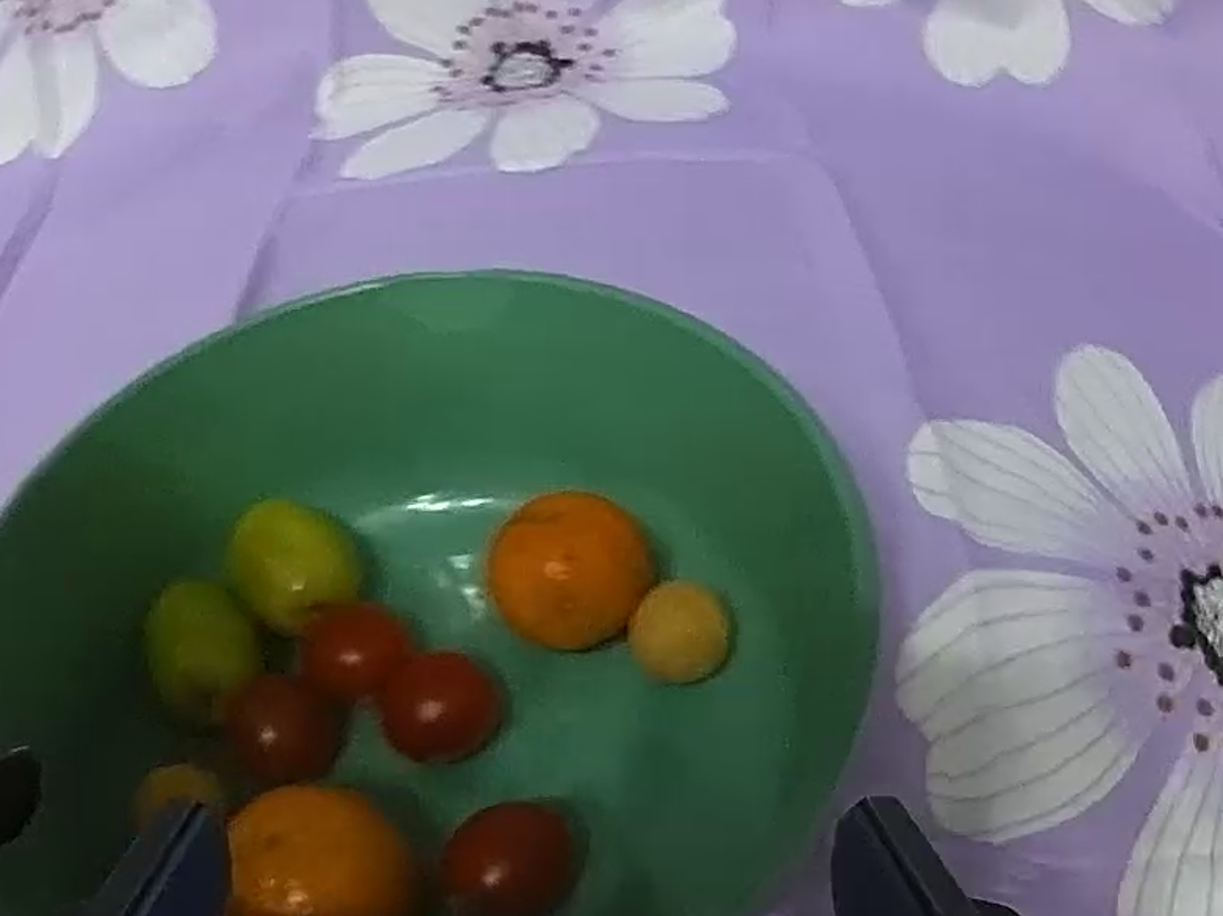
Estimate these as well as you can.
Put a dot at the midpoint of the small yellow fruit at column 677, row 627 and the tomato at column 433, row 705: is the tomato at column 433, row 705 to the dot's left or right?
Left
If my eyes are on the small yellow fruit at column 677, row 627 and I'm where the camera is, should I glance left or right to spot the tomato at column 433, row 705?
Left
